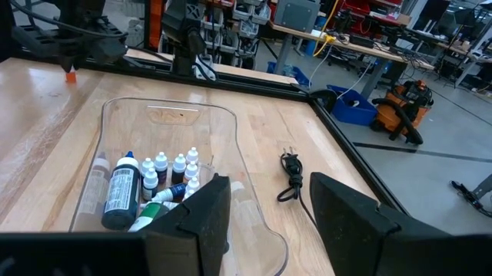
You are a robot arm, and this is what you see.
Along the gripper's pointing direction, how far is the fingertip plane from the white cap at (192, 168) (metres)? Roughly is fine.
0.20 metres
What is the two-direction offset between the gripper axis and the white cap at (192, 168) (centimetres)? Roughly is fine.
8 centimetres to the left, 9 centimetres down
